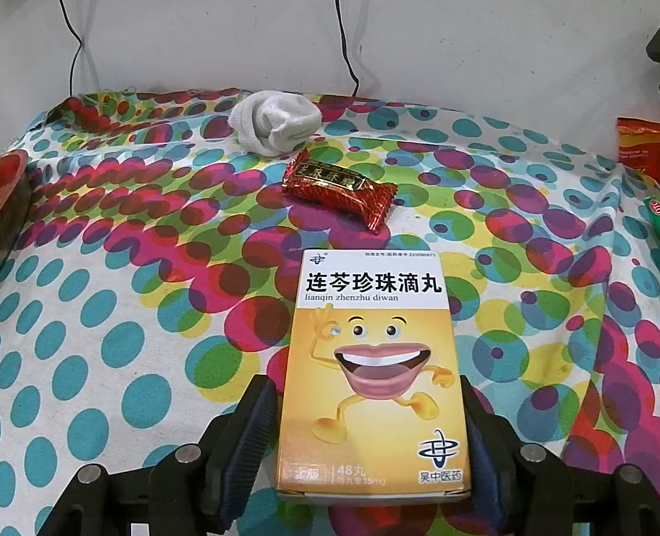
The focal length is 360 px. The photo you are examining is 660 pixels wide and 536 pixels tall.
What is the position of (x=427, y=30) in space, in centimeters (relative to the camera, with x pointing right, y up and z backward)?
(7.1, 18.8, -22.7)

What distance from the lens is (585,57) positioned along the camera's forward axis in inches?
8.05

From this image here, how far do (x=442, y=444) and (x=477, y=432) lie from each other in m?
0.012

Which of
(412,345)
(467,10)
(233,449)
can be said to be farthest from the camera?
(467,10)

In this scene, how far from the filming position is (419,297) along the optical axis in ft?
0.414

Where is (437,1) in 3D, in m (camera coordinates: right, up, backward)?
(0.076, 0.207, -0.207)

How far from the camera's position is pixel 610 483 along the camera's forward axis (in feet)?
0.180

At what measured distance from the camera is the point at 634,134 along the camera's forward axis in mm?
226

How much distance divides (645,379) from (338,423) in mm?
141

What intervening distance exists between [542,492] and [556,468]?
0.010 m

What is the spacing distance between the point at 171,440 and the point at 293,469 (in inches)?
2.24

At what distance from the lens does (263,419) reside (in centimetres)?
9.8

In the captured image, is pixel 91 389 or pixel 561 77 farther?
pixel 561 77

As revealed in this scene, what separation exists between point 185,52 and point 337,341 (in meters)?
0.307

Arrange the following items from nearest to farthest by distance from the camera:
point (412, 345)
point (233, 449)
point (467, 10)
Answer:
point (233, 449) → point (412, 345) → point (467, 10)

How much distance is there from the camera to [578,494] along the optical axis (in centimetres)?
5.5

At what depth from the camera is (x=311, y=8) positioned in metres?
0.240

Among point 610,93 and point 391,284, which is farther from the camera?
point 610,93

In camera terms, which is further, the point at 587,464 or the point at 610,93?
the point at 610,93

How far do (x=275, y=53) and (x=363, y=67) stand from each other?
3.24 inches

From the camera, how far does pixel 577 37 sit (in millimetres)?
195

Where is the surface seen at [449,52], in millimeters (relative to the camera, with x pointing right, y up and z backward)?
(91, 176, -236)

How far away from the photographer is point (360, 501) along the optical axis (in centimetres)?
8.5
